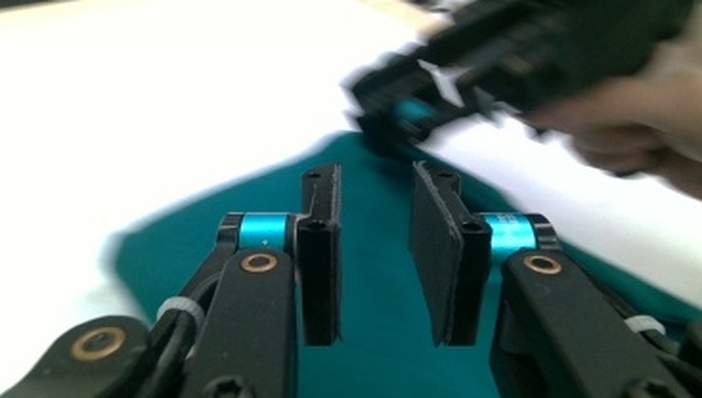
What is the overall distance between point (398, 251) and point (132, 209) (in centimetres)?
14.2

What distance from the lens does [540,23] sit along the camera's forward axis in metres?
0.16

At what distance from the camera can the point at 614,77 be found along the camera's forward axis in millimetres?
175

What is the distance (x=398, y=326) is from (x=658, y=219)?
22.5 centimetres

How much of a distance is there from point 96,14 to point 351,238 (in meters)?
0.30

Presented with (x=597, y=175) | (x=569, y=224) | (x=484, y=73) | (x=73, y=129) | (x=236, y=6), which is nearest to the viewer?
(x=484, y=73)

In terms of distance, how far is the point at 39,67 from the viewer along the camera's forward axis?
0.28 m

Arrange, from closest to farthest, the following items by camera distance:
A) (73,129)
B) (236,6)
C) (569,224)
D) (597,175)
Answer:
(73,129)
(569,224)
(597,175)
(236,6)

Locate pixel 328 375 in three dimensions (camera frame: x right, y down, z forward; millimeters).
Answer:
(-10, 73, 171)

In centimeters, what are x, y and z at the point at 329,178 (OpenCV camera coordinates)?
(-0.5, -0.5, 10.3)

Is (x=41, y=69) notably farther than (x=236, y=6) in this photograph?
No

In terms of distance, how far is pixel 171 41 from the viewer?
1.094 feet

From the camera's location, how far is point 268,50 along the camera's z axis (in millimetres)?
352

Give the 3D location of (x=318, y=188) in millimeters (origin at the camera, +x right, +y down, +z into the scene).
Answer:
(-8, -2, 97)

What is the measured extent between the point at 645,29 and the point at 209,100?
250 millimetres

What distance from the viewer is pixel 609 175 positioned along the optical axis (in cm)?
32.1

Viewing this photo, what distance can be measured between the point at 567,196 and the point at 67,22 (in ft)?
1.34

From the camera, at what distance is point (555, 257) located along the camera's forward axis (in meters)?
0.08

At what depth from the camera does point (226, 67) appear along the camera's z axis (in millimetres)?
322

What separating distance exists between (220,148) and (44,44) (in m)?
0.17

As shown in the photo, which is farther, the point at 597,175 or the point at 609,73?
the point at 597,175

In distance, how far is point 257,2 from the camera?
0.41 m

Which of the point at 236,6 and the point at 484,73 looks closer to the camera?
the point at 484,73
